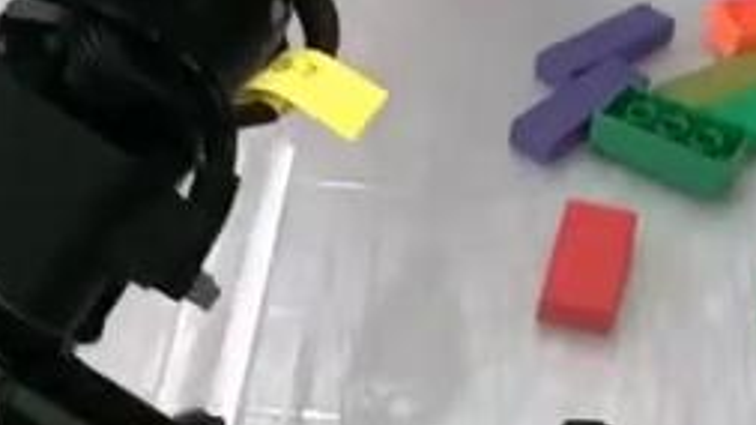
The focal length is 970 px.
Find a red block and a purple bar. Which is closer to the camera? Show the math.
Red block: at (590, 258), depth: about 39.9 cm
Purple bar: at (637, 28), depth: about 50.0 cm
Compare the depths: 39.9 < 50.0
Answer: red block
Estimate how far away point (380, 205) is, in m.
0.450
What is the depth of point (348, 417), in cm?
37.6
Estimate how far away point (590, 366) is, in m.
0.382
